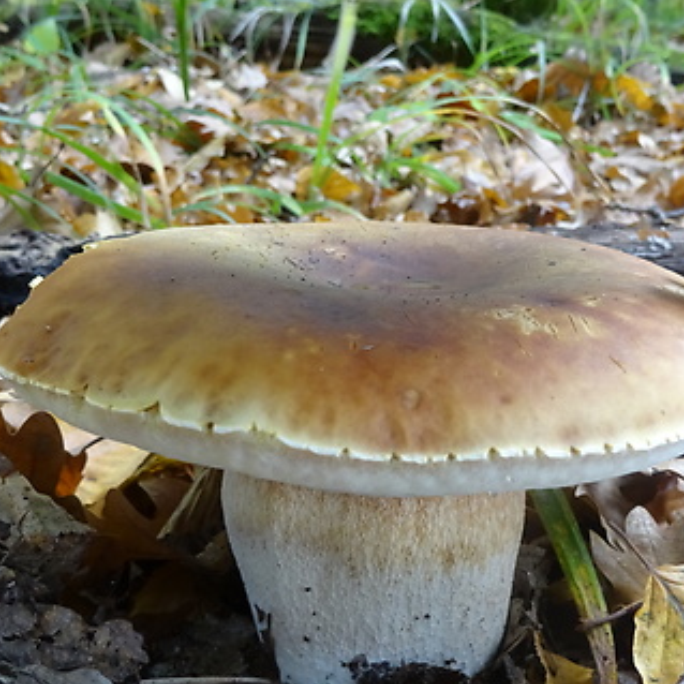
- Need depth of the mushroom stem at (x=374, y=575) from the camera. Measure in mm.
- 282 millimeters
